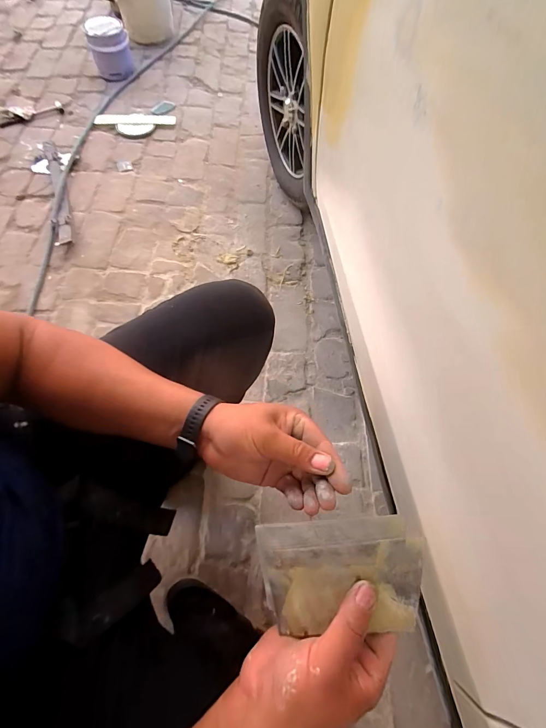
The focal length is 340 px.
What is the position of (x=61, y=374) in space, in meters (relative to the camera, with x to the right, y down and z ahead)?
(-0.225, 0.011, 0.357)

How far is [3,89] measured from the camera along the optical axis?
1.457 meters

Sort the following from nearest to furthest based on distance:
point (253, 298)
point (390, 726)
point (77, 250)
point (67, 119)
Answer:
point (253, 298), point (390, 726), point (77, 250), point (67, 119)

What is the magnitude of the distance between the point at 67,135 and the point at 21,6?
1184mm

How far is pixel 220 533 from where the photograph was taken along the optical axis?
75.7cm

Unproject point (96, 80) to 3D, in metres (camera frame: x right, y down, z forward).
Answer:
(-0.780, -1.257, 1.491)

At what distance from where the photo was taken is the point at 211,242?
3.727 feet

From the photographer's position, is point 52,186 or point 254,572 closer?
point 254,572

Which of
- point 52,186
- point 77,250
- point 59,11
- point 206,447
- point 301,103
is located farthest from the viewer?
point 59,11

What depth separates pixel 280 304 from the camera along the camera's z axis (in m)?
1.037

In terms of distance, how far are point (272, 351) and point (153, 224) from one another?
0.647m

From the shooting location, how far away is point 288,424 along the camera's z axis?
0.342 meters

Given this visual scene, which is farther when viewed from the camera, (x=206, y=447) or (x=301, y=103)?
(x=301, y=103)

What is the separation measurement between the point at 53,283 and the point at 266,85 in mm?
951

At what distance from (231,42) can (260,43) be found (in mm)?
938

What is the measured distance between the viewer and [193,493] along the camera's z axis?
0.796 meters

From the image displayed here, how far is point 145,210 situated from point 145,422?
3.519ft

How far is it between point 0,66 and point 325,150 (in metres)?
1.793

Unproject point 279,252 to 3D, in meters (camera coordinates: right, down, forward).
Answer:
(0.023, -0.371, 1.124)

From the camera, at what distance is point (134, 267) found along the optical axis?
107.1 centimetres

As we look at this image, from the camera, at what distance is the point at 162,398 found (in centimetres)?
36.3

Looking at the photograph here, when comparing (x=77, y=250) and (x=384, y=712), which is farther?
(x=77, y=250)

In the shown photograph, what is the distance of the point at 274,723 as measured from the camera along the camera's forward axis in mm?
237
